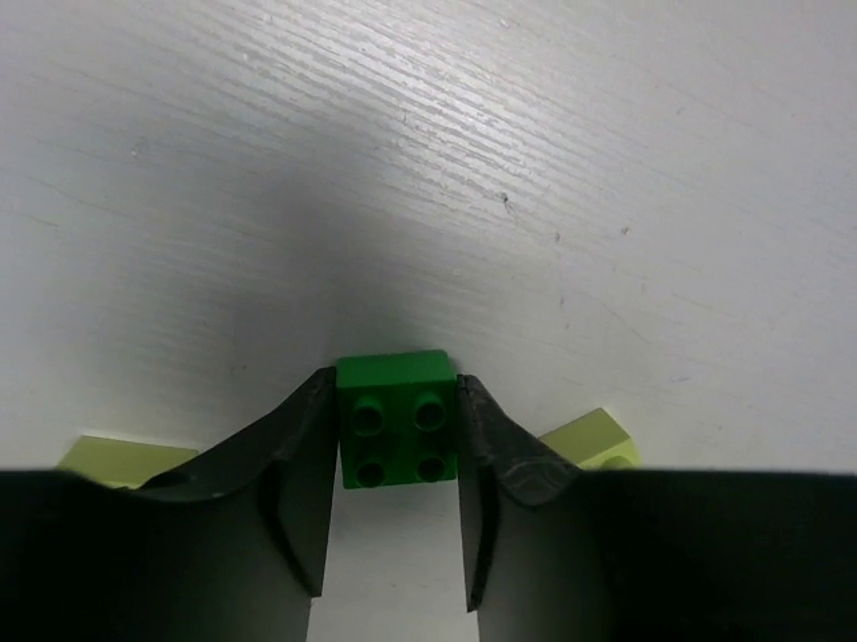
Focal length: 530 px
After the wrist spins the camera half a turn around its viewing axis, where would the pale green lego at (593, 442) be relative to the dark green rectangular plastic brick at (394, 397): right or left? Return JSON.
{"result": "left"}
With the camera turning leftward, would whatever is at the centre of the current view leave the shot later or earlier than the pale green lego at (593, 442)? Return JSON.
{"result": "later"}
